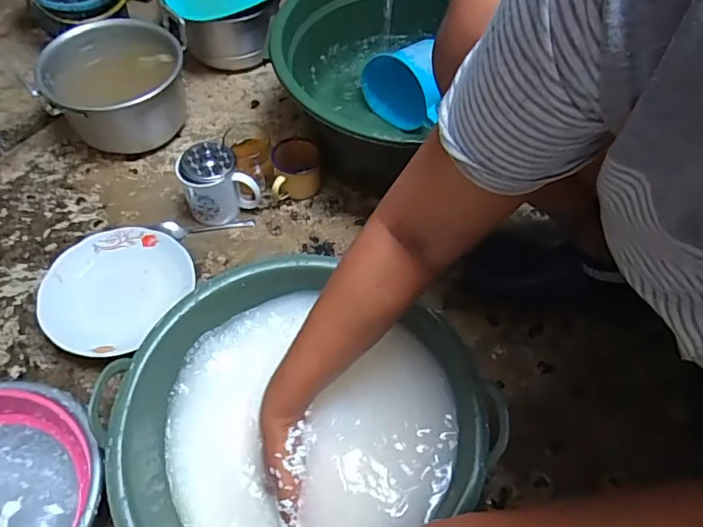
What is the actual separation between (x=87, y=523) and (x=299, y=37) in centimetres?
71.5

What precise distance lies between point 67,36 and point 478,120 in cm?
79.1

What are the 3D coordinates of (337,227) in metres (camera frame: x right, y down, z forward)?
(-0.022, -0.055, 0.788)

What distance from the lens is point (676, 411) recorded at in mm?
623

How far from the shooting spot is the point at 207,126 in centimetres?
90.1

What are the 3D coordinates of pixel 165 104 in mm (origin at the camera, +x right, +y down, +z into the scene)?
(-297, -254, 821)

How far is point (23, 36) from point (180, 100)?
395mm

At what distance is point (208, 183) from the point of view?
71.7 cm

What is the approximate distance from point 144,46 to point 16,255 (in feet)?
1.29

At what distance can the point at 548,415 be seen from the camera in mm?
645

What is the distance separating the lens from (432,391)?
548mm

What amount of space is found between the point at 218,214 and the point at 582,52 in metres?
0.63

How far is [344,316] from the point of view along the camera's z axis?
453 mm

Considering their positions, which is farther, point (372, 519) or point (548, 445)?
point (548, 445)

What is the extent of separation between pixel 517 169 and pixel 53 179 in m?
0.78

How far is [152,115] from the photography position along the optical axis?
31.81 inches

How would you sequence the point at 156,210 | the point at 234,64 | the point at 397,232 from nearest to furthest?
the point at 397,232
the point at 156,210
the point at 234,64

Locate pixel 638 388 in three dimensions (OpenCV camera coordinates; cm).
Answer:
(35.9, 15.6, 64.2)

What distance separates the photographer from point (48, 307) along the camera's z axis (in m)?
0.65

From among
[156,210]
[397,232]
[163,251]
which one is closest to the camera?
[397,232]

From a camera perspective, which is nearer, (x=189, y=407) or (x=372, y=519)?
(x=372, y=519)

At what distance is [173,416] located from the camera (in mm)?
558

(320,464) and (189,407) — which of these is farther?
(189,407)
